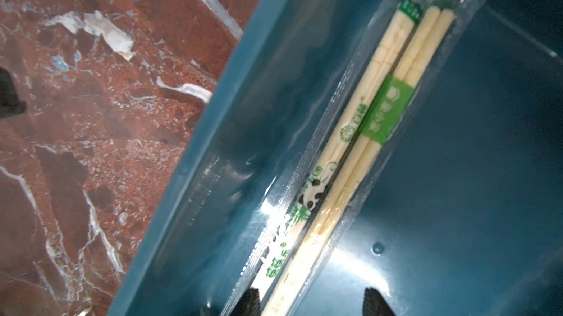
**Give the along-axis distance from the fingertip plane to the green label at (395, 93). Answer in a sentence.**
The approach depth from the fingertips to the green label at (395, 93) is about 4 centimetres.

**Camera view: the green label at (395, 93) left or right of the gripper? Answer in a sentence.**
To center on the green label at (395, 93), the arm must translate right.

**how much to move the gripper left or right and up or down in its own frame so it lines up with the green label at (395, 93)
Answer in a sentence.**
The alignment correction needed for the green label at (395, 93) in gripper coordinates is 4 centimetres right and 6 centimetres up.

